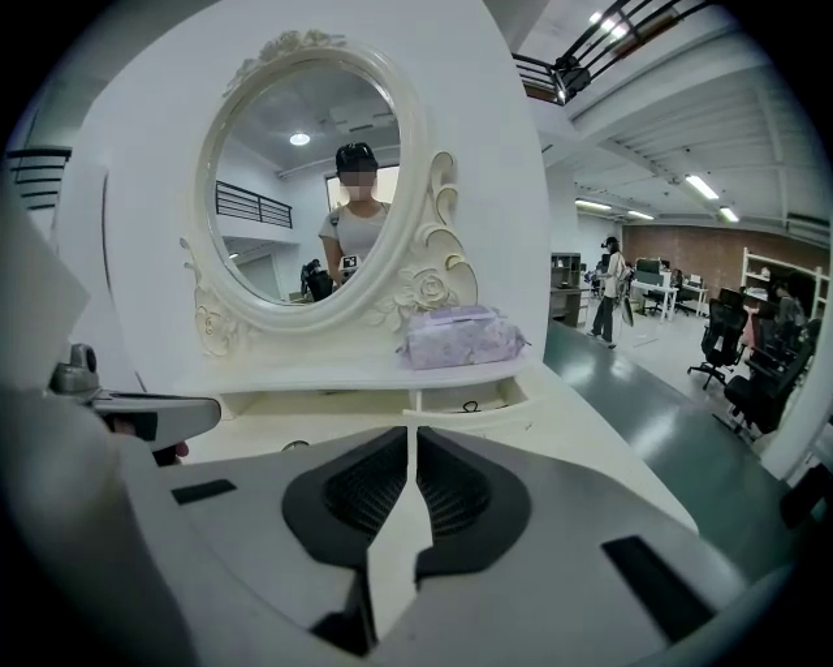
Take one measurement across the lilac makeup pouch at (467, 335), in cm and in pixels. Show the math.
Real size ≈ 15.2 cm
Opposite edges: (405, 341), (519, 330)
Size in pixels = √((519 - 405)² + (341 - 330)²) = 115 px
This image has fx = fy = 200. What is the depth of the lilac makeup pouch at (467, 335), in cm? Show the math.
Depth = focal length · real size / size in pixels = 200 · 15.2 / 115 = 26.4 cm
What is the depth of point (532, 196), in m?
0.315
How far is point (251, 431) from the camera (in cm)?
28.1
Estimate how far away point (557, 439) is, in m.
0.216
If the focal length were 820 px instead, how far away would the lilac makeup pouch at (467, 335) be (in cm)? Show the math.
Depth = focal length · real size / size in pixels = 820 · 15.2 / 115 = 108.4 cm
